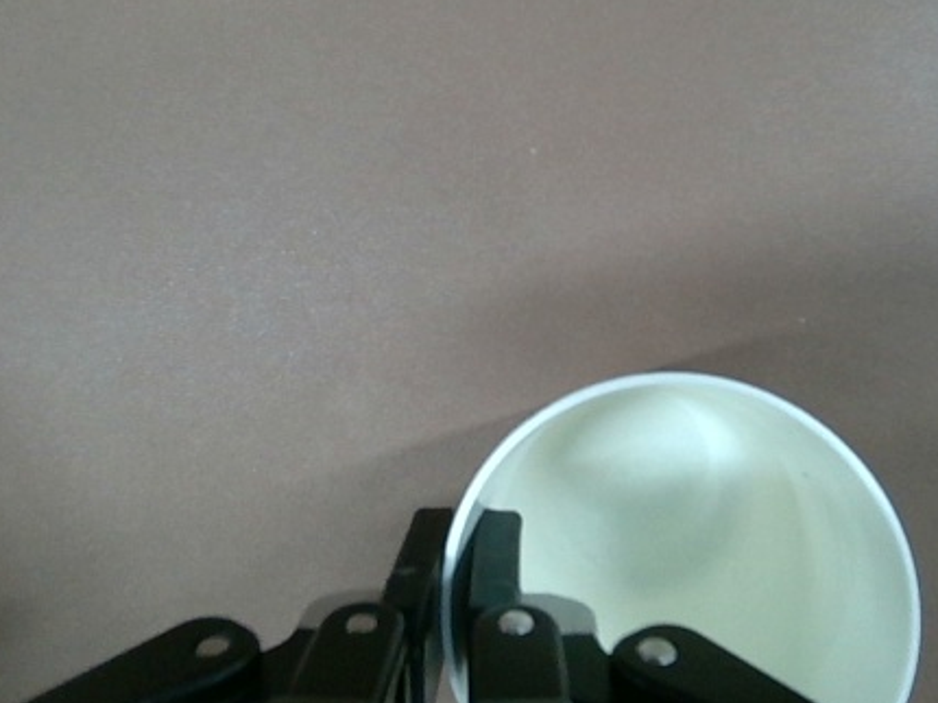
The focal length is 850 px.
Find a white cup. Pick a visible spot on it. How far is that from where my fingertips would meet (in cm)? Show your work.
Where the fingertips would meet: at (462, 591), depth ≈ 16.4 cm
White cup: at (727, 549), depth ≈ 20.3 cm
Forward = object depth - fingertip depth = 20.3 - 16.4 = 3.9 cm
Right of the fingertips ≈ 6.1 cm
Down from the fingertips ≈ 0.5 cm
Distance = √(forward² + right² + down²) = √(3.9² + 6.1² + 0.5²) = 7.3 cm
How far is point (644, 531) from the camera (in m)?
0.214
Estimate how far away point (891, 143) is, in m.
0.219
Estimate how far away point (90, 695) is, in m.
0.102
